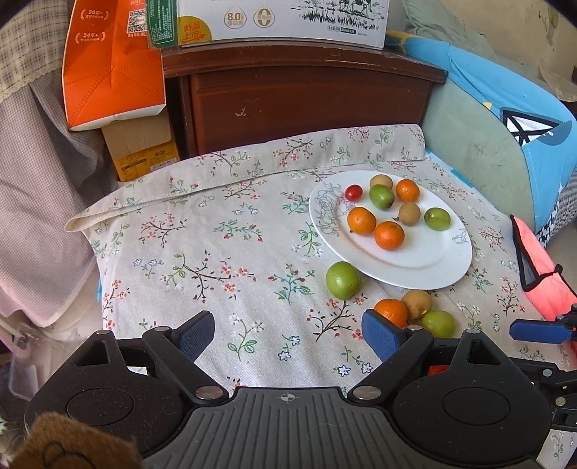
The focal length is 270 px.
Comparing how far the surface at column 410, row 263 and the surface at column 302, row 312 are from the camera, the farther is the surface at column 410, row 263.
A straight line from the surface at column 301, row 247 to the surface at column 175, row 36 would be 0.318 m long.
The estimated depth of the surface at column 396, row 172 from the camera is 0.398 m.
The white plate at column 426, row 268 is at a depth of 0.250 m.
The camera's distance to the surface at column 175, row 36 comes out to 0.242 m.
The surface at column 301, row 247 sits 0.270 m from the camera.
